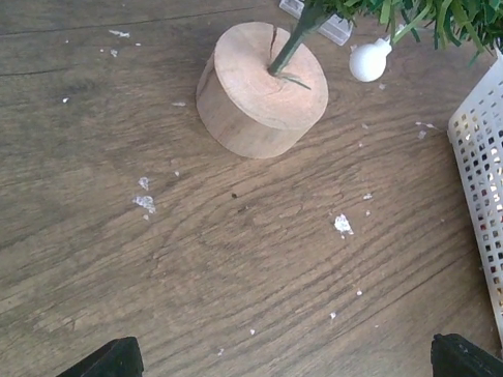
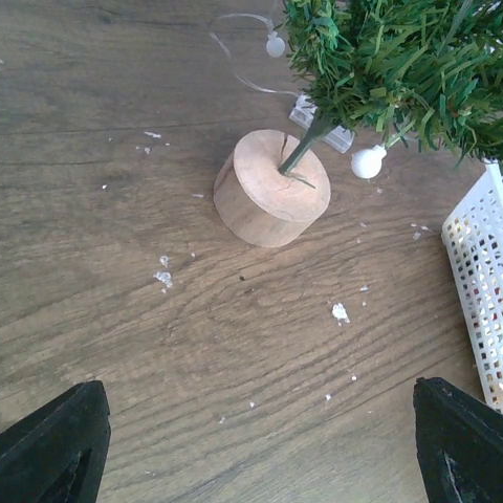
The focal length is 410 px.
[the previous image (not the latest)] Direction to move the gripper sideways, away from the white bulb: left.
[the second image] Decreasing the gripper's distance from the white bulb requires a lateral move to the right.
